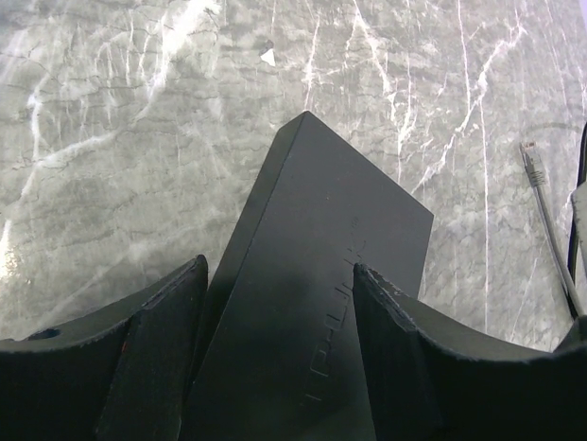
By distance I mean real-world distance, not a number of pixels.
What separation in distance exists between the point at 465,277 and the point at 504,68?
0.233 m

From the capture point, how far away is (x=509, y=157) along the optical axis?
13.31 inches

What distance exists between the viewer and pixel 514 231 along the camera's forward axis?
318mm

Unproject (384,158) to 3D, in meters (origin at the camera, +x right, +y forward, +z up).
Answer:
(0.058, 0.236, 0.039)

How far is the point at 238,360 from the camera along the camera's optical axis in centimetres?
13.2

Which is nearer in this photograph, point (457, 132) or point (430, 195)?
point (430, 195)

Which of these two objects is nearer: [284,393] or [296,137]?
[284,393]

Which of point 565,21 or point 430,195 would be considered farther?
point 565,21

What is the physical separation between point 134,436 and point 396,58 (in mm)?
267

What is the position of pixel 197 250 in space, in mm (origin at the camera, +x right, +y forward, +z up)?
(-41, 157, -13)

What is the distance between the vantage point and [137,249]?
14.3 cm

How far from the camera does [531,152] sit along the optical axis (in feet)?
1.147

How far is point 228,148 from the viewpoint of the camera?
17.4 centimetres

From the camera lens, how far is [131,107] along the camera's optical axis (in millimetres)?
152

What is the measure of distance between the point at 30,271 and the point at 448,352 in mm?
130

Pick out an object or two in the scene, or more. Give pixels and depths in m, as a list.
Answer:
- black switch (324, 214): 0.162 m

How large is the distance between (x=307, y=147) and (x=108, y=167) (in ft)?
0.268

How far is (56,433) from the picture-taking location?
6.1 centimetres
